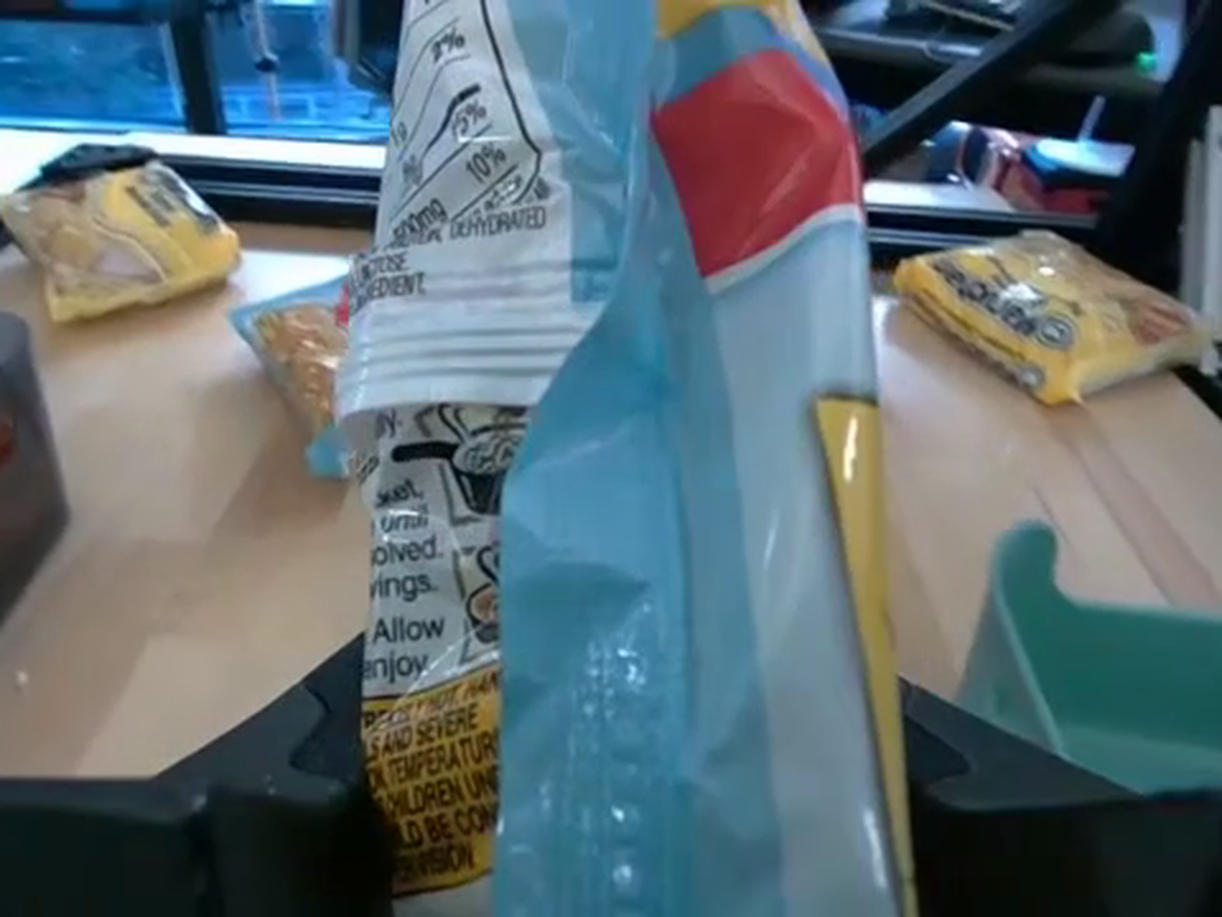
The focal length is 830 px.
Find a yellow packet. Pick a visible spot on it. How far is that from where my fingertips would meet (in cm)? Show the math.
Where the fingertips would meet: at (575, 611), depth ≈ 11.0 cm
Yellow packet: at (120, 233), depth ≈ 49.2 cm
Forward = object depth − fingertip depth = 49.2 − 11.0 = 38.2 cm
Right of the fingertips ≈ -23.7 cm
Down from the fingertips ≈ -15.9 cm
Total distance = √(forward² + right² + down²) = √(38.2² + (-23.7)² + (-15.9)²) = 47.7 cm
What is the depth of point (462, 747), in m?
0.065
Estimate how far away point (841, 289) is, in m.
0.063
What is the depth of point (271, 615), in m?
0.303
